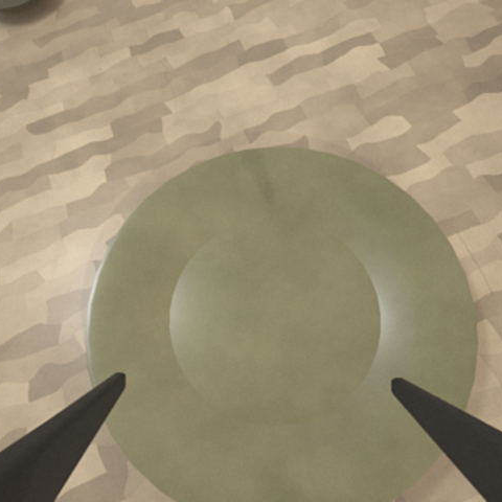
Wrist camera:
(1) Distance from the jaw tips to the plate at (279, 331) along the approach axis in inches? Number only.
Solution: 4.2
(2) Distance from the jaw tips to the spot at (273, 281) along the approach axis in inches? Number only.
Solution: 4.8
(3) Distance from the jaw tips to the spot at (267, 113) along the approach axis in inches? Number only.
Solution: 7.1
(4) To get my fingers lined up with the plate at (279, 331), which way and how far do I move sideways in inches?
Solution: right: 0.8
